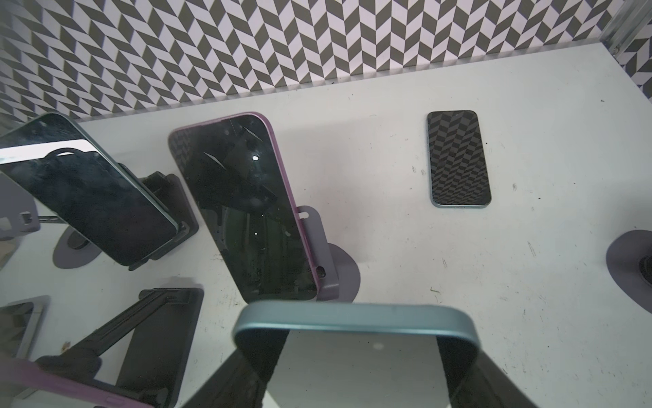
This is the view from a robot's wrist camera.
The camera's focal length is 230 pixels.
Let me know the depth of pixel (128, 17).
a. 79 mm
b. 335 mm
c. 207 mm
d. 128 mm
b
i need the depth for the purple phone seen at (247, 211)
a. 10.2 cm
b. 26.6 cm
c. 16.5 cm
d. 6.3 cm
c
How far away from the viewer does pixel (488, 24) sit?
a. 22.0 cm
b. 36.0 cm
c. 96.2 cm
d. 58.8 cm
b
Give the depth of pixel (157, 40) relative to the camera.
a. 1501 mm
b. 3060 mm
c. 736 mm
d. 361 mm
d
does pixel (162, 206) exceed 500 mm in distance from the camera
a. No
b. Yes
a
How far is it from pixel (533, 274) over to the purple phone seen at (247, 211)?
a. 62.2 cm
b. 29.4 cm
b
